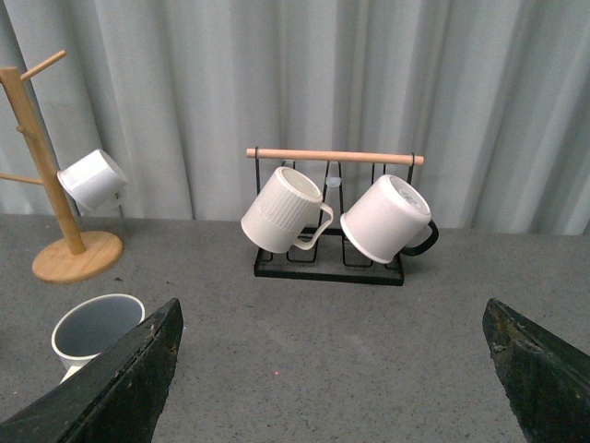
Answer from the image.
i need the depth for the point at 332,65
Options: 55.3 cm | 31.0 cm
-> 55.3 cm
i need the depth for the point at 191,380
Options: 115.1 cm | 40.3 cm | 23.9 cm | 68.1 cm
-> 40.3 cm
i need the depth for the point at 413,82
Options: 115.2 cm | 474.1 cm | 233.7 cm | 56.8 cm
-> 56.8 cm
